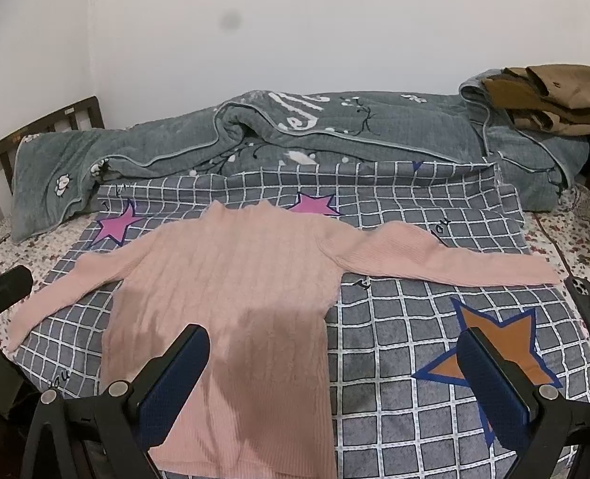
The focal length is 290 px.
does pixel column 96, row 168 exceed 300mm in distance from the camera yes
does pixel column 173, row 404 exceed 40mm in distance from the camera yes
does pixel column 319, row 94 exceed 1800mm in distance from the camera no
does pixel column 261, row 474 exceed 400mm in distance from the camera no
